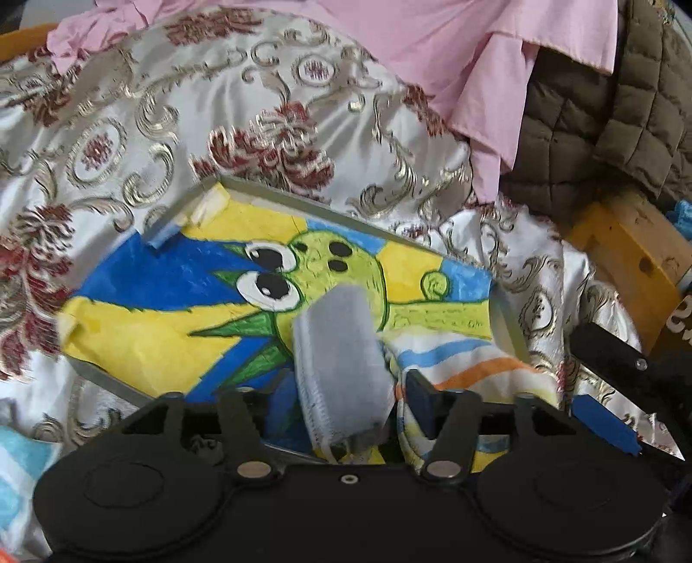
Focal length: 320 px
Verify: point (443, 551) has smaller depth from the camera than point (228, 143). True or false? true
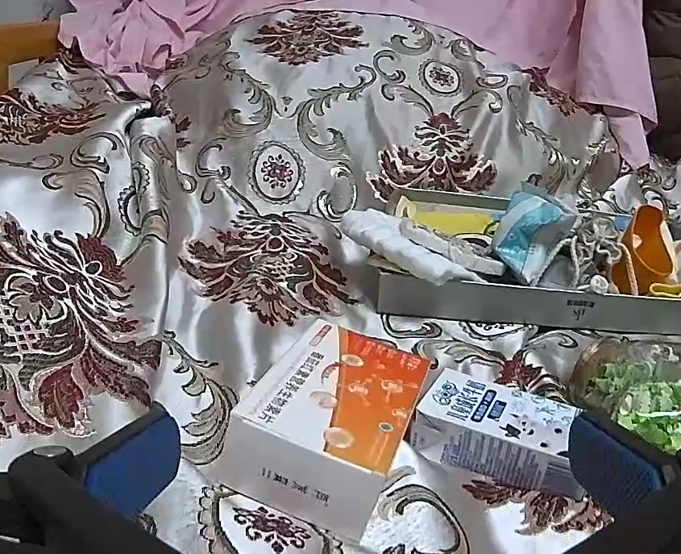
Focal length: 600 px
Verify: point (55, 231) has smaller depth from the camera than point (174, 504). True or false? false
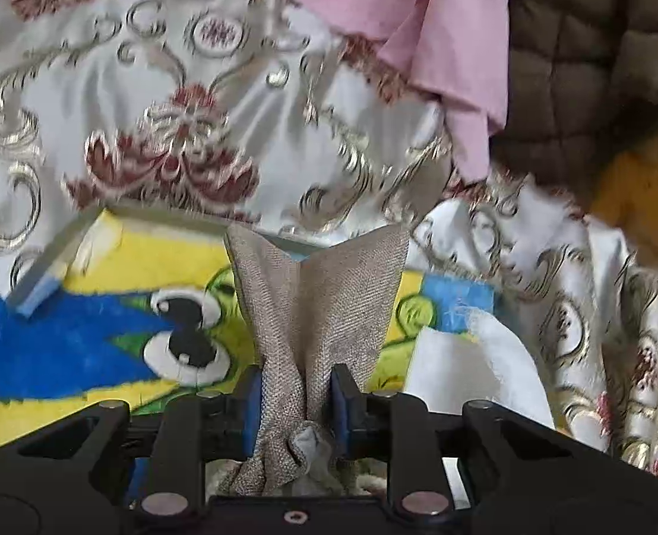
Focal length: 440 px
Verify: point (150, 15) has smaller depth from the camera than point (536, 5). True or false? true
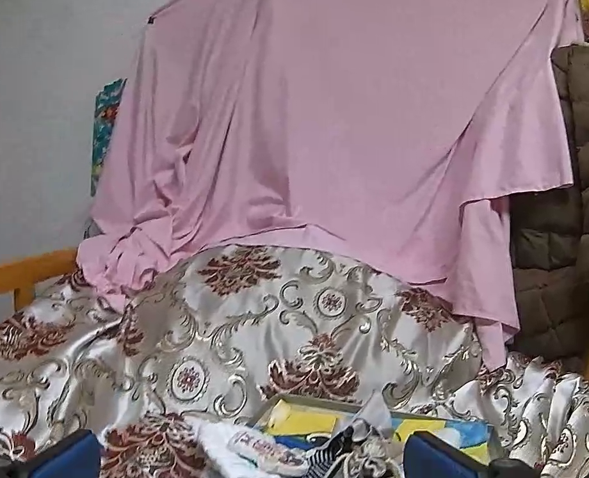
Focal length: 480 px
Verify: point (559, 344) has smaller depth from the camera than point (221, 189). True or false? true
